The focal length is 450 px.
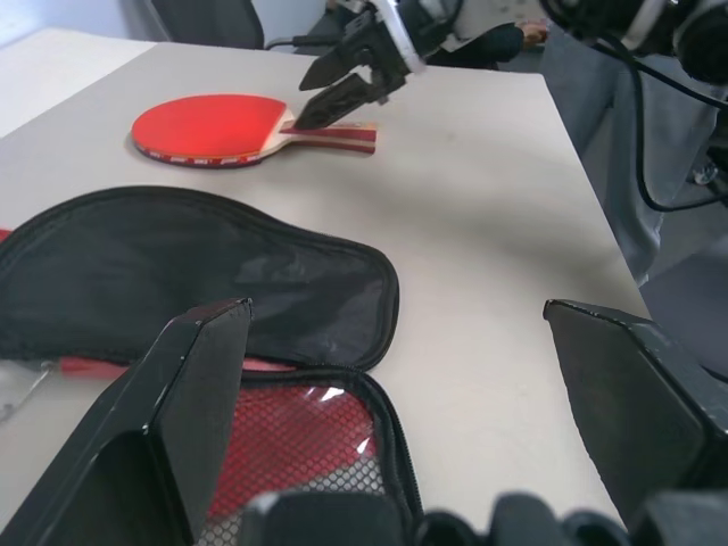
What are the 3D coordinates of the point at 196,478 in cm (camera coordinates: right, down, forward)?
(-2.6, 3.1, 6.9)

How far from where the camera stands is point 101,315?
280 mm

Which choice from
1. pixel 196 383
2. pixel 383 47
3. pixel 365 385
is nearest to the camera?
pixel 196 383

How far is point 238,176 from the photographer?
435mm

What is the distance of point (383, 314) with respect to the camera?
30.1 cm

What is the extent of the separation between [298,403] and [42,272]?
0.207 metres

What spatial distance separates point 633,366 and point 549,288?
286mm

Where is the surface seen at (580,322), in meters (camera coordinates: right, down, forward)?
(0.044, 0.009, 0.090)

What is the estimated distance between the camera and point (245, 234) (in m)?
0.348

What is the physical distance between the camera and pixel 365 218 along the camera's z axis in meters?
0.392

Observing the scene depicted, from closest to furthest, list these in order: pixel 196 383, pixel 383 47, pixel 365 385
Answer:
pixel 196 383
pixel 365 385
pixel 383 47

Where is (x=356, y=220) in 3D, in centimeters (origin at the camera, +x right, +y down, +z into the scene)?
(-0.7, -4.9, 39.0)

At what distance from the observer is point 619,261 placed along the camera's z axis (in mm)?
370

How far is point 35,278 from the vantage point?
30.0 centimetres

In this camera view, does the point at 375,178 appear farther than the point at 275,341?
Yes

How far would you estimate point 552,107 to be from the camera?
0.613 m

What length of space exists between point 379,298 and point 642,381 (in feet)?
0.798

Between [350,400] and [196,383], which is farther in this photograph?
[350,400]

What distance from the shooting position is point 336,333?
0.283 meters

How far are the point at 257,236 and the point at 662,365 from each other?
31.1 cm

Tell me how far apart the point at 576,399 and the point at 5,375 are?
1.009ft

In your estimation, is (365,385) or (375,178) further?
(375,178)

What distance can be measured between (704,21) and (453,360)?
0.885 ft
